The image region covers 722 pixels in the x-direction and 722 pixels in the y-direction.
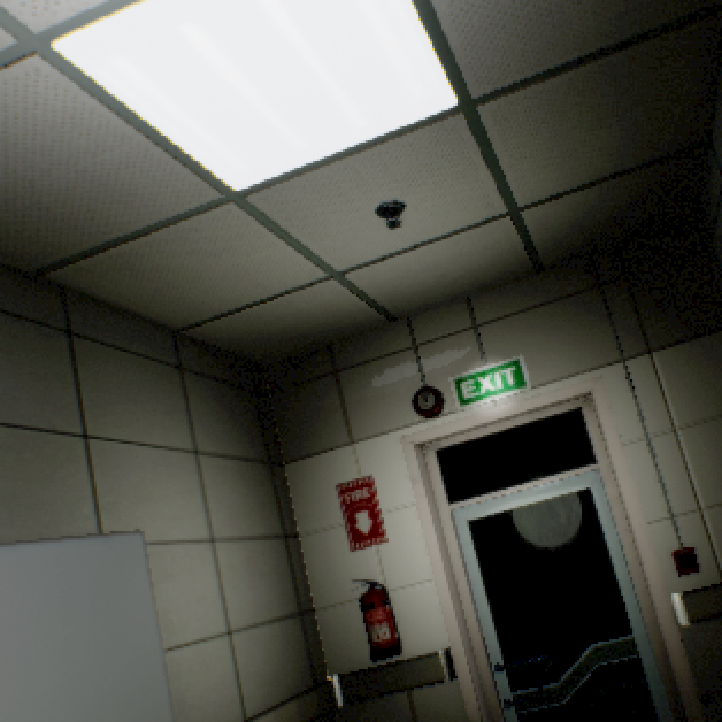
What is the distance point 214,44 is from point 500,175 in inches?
59.2

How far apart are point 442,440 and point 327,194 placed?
2080mm

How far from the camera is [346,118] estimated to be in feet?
9.10

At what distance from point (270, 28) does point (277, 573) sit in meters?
3.15

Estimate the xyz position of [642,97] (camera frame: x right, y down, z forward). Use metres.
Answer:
(1.17, -1.08, 2.98)

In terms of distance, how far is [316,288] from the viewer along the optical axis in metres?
4.16

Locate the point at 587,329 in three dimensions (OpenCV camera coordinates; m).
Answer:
(1.43, -0.19, 4.45)

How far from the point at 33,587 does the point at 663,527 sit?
10.6 feet

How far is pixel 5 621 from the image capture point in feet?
7.51

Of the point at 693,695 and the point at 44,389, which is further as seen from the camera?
the point at 693,695

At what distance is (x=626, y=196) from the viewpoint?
3.81 metres

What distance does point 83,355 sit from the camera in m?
3.59

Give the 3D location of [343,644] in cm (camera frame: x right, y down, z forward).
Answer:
(-9, 182, 463)

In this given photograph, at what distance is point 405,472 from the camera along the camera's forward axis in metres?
4.71

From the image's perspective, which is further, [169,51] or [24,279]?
[24,279]

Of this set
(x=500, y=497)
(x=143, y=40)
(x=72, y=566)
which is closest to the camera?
(x=143, y=40)

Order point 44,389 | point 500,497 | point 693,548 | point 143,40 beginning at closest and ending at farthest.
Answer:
point 143,40 < point 44,389 < point 693,548 < point 500,497

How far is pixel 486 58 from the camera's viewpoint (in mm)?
2590

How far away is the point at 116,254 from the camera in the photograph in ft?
11.2

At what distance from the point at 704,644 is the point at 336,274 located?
2.92 m

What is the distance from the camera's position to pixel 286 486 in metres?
4.97

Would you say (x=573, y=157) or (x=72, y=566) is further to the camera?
(x=573, y=157)

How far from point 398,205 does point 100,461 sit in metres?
1.75
